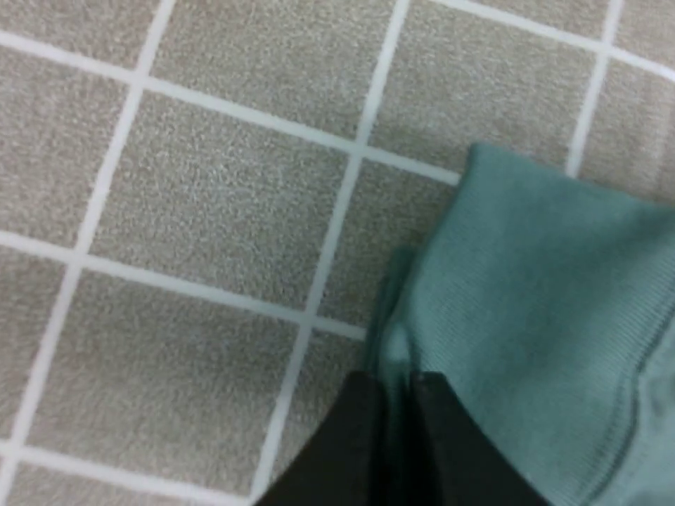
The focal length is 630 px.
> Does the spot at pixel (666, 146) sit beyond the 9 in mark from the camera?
no
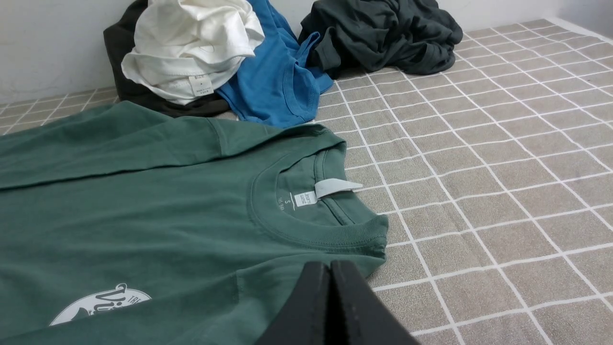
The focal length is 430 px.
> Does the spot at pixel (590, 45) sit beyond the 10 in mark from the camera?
yes
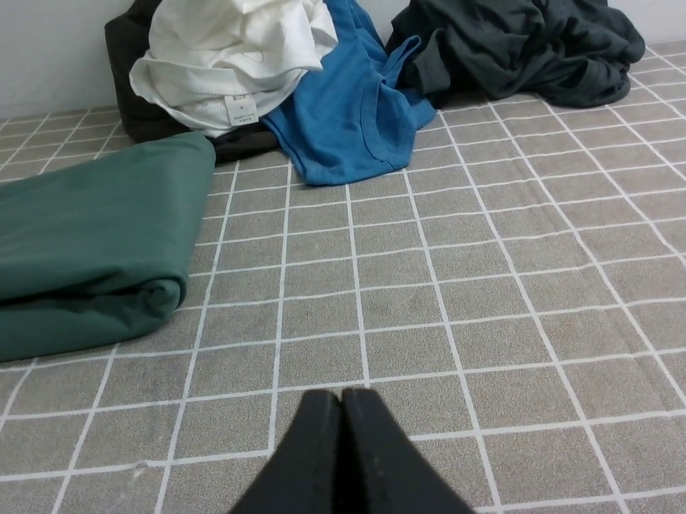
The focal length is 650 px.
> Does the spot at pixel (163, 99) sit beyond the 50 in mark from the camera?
no
